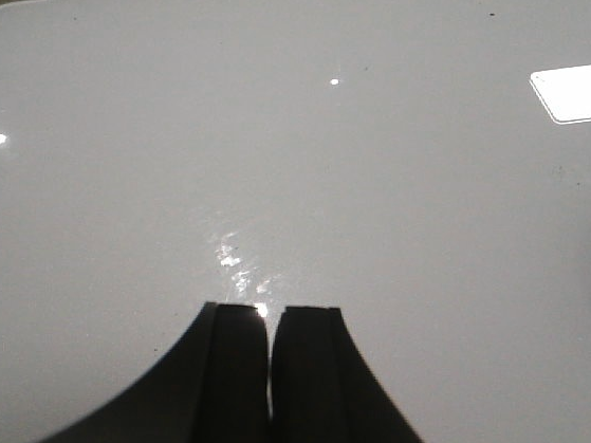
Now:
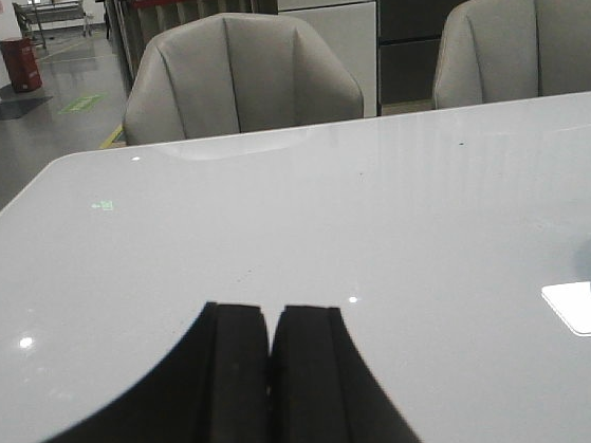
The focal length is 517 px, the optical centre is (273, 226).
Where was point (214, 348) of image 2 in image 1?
on the gripper
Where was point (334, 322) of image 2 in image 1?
on the gripper
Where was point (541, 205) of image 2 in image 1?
[584, 144]
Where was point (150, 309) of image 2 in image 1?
[129, 307]
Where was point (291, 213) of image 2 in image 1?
[283, 141]
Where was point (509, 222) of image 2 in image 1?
[544, 173]
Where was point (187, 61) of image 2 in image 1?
out of view
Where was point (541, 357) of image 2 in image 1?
[566, 407]
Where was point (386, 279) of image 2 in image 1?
[398, 269]
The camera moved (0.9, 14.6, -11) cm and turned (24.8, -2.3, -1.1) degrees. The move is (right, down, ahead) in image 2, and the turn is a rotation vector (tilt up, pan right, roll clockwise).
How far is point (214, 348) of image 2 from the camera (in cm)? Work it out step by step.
Match in image 1: it moves with the camera, so can't triangulate
Depth ~ 9.7 cm
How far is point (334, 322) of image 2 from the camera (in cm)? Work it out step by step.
Match in image 1: it moves with the camera, so can't triangulate
Depth ~ 10.8 cm
